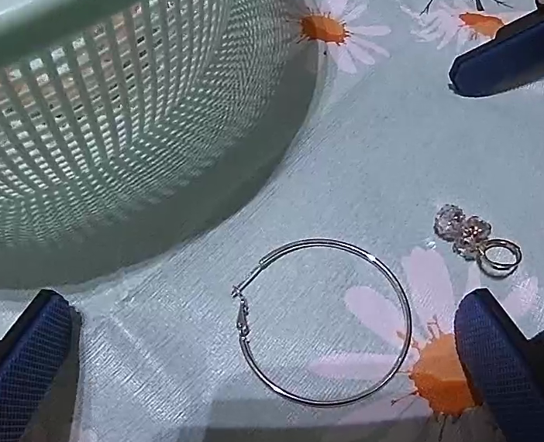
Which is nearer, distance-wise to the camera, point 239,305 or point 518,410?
point 518,410

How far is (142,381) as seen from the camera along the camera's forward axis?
0.354ft

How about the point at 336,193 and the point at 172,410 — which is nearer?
the point at 172,410

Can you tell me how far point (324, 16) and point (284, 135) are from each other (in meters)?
0.063

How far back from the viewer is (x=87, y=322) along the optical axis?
115 mm

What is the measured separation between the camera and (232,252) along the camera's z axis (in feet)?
0.415

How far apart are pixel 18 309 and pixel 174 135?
71 millimetres

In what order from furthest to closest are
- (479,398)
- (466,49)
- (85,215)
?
(466,49), (85,215), (479,398)

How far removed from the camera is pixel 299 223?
0.429 ft

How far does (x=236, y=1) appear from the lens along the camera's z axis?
17.9cm

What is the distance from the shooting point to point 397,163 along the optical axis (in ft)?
0.457

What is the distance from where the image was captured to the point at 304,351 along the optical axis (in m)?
0.112

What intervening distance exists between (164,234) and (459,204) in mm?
84

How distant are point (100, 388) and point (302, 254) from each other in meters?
0.062

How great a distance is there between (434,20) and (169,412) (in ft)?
0.556

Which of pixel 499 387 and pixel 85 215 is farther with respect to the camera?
pixel 85 215

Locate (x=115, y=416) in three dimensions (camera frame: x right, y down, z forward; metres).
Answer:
(-0.036, 0.048, 0.103)

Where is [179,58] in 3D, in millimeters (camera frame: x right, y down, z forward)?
(-24, -42, 118)

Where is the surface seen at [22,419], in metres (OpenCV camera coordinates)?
(-0.051, 0.044, 0.085)

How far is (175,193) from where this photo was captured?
0.135 meters

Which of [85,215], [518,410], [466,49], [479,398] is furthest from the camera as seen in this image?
[466,49]

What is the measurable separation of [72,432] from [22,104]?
76 mm

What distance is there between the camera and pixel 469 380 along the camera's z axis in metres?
0.105
